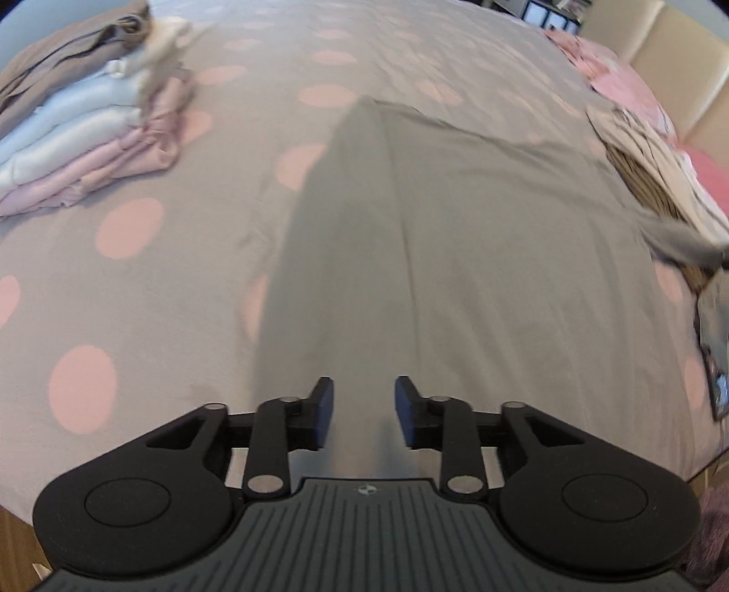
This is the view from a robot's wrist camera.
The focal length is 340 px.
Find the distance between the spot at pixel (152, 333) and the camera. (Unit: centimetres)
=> 21.4 cm.
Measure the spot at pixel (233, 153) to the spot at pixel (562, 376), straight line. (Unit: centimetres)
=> 37.4 cm.
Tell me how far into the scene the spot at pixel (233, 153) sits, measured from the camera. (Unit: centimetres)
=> 30.4 cm.
